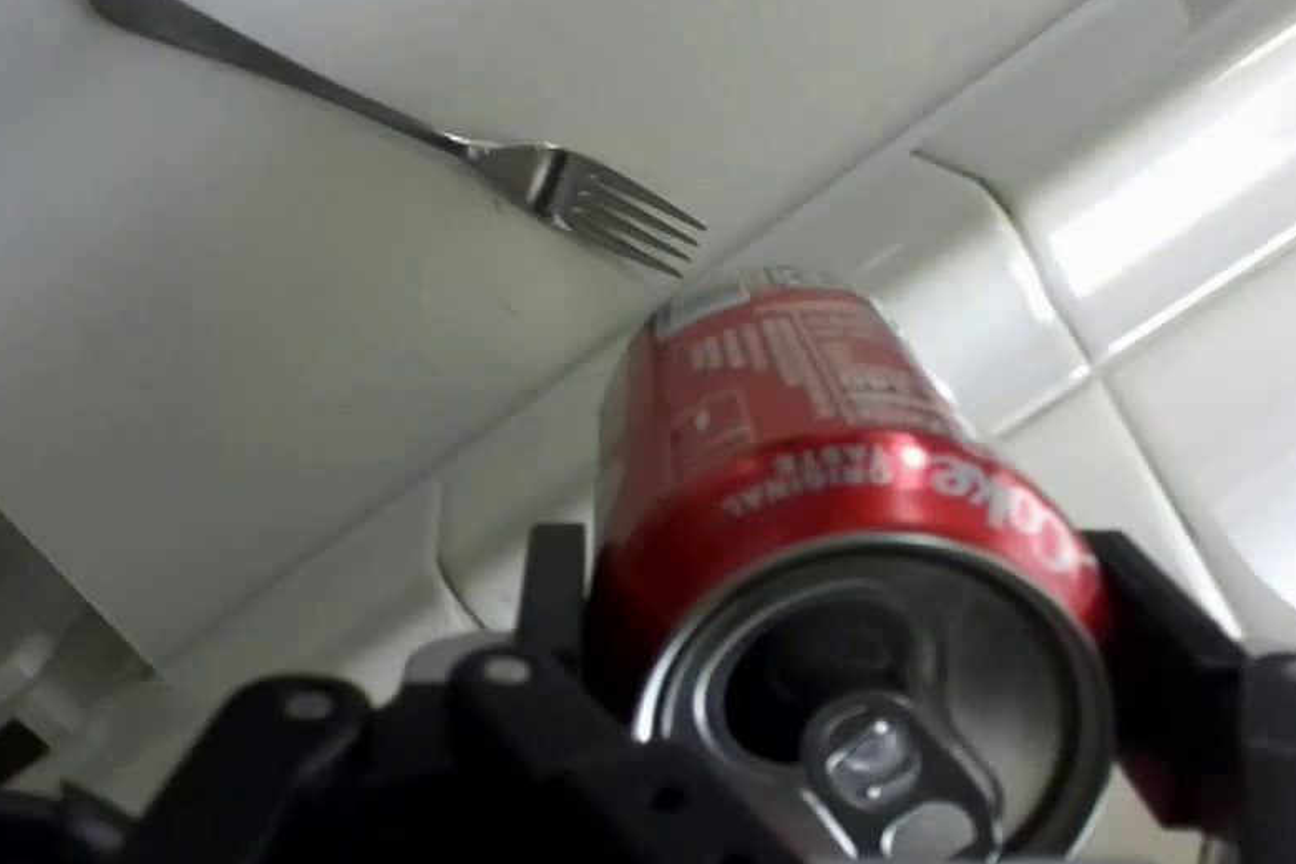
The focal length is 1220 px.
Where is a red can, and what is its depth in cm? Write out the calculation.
Position in the image: (845, 582)
Endpoints: (597, 552), (1099, 578)
Apparent size = sqrt((1099 - 597)^2 + (578 - 552)^2) = 503 px
Real size ≈ 5.8 cm
Distance from the camera = focal length * real size / apparent size = 1220 * 5.8 / 503 = 14.1 cm
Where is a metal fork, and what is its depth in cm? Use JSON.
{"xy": [586, 201], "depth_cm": 35.3}
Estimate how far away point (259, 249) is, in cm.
35.7
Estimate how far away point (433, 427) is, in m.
0.38
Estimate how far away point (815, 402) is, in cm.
15.0
